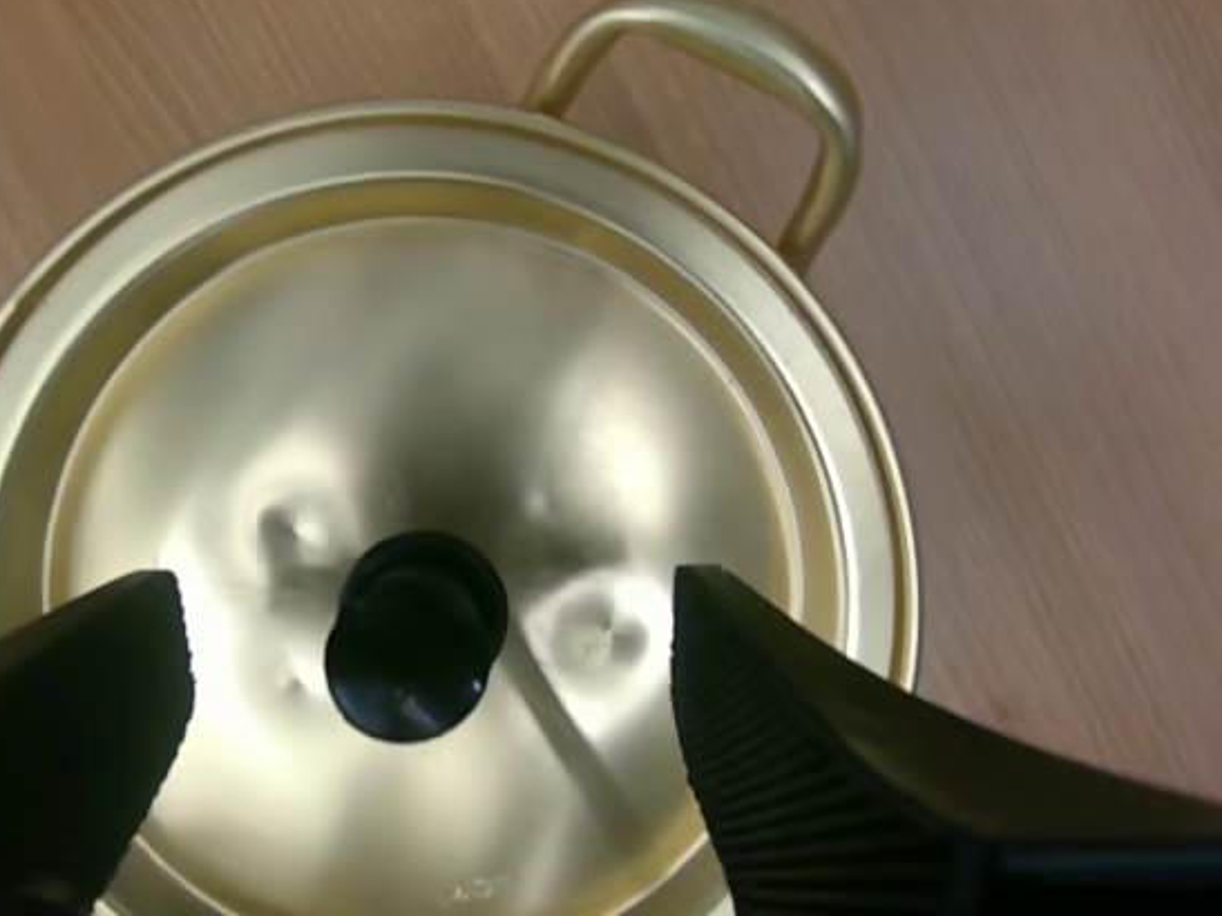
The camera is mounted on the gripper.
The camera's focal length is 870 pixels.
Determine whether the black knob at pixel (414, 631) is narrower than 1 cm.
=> No
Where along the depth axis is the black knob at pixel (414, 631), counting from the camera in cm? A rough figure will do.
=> Roughly 12 cm
